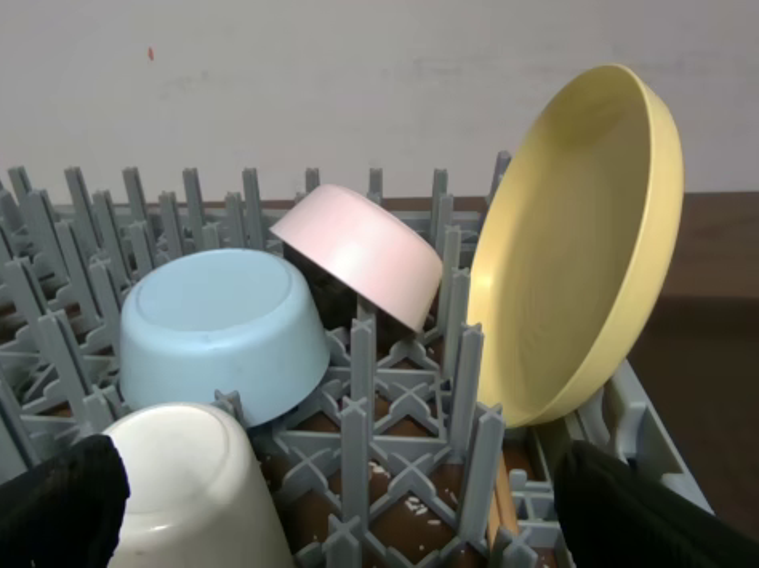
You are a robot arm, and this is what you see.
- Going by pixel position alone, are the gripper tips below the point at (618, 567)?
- No.
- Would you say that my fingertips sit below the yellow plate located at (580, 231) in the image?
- Yes.
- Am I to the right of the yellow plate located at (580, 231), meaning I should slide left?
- no
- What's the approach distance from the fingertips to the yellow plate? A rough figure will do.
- Around 19 cm to go.
